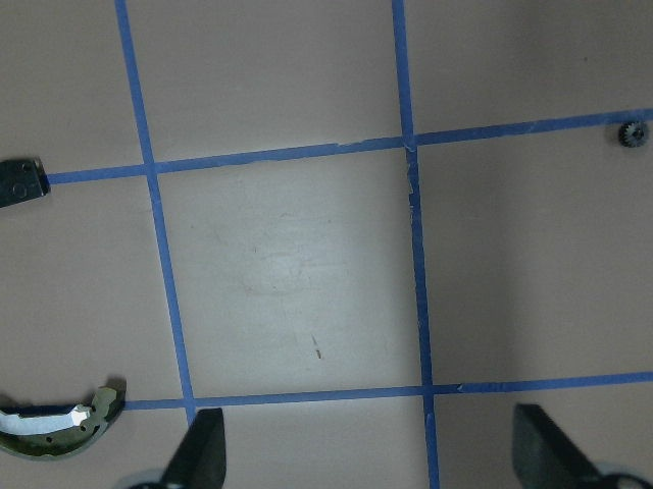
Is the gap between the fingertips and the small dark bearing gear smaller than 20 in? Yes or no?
yes
